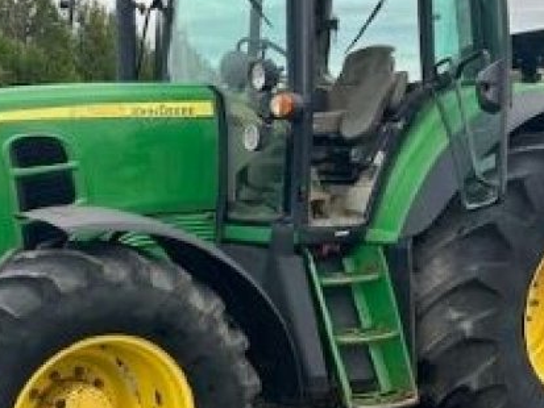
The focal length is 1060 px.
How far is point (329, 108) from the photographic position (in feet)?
16.0

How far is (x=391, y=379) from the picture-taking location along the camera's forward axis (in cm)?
441

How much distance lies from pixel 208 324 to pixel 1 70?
31501 mm

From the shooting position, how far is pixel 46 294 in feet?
10.9

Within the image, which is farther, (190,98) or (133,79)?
(133,79)

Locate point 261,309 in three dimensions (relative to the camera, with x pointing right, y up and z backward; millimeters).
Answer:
(-41, -406, -4040)

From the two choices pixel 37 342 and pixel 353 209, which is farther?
pixel 353 209

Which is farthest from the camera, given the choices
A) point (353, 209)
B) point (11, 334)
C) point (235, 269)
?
point (353, 209)

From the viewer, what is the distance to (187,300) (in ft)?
11.8

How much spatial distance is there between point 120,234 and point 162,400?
61 cm

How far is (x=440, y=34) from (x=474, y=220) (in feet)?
2.82

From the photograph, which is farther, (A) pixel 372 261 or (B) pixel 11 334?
(A) pixel 372 261

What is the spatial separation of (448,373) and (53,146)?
1878 millimetres

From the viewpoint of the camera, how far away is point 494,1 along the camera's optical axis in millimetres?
4817

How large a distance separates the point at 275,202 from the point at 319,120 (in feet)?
1.64

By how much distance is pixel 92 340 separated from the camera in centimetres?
344

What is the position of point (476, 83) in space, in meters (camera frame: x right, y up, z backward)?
(0.89, 0.52, -4.70)

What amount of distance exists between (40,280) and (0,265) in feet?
0.63

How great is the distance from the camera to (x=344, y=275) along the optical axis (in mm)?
4502

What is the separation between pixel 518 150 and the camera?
4.79 m

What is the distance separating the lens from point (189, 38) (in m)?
4.97

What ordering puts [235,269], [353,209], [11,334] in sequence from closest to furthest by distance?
[11,334] → [235,269] → [353,209]

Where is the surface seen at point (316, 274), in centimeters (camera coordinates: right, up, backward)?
(18, -29, -438)
